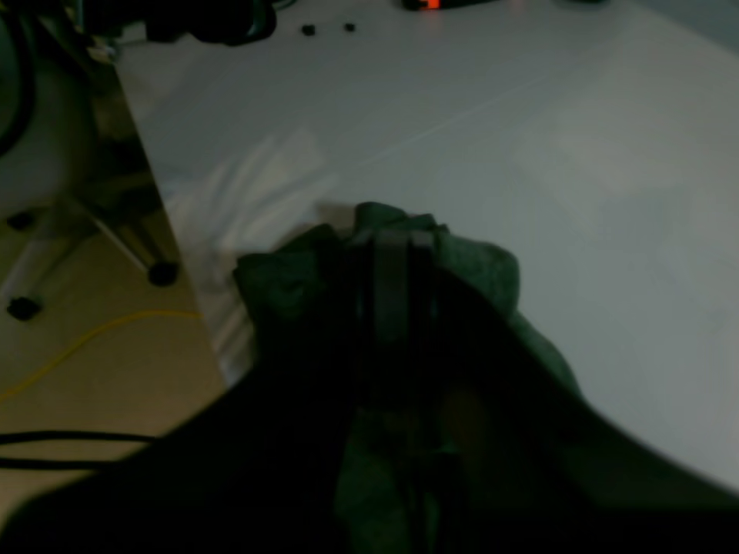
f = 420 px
depth to the surface at <421, 215> (mm): 340
the surface at <290, 245> ↔ the surface at <228, 278> distance (mm): 59
est. distance the surface at <421, 215> to the surface at <245, 331> (mm): 163
the surface at <290, 245> depth (mm): 359
the surface at <228, 278> distance from lens (mm): 362
the surface at <245, 331> depth value (mm): 325
